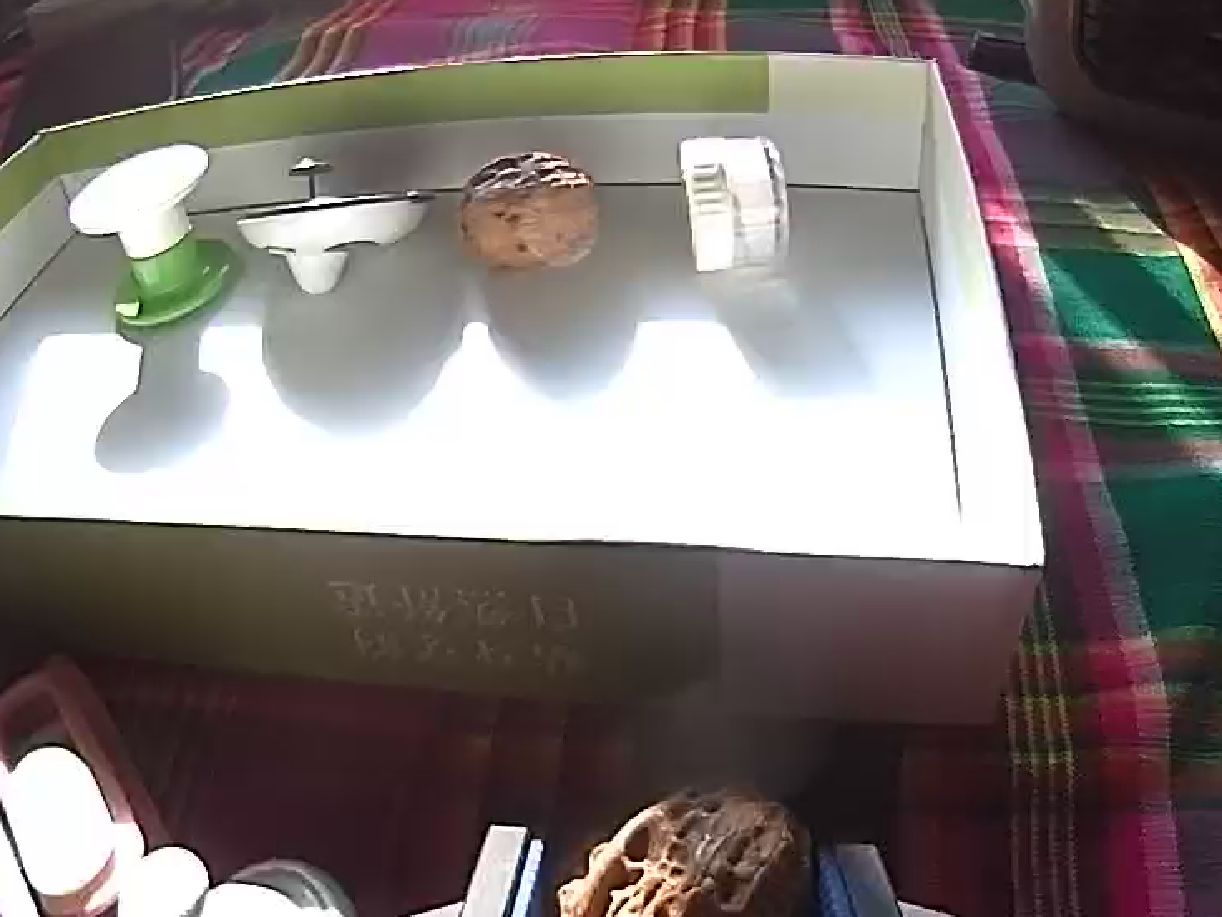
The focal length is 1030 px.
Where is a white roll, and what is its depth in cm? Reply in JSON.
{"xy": [731, 200], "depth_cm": 19.1}
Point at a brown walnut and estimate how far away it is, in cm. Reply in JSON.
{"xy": [689, 914], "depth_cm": 10.1}
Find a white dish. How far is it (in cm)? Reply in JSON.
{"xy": [327, 231], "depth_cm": 20.2}
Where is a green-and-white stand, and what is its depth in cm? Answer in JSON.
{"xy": [150, 231], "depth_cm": 20.4}
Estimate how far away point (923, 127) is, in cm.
21.2
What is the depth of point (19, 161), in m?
0.224
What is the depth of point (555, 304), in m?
0.207
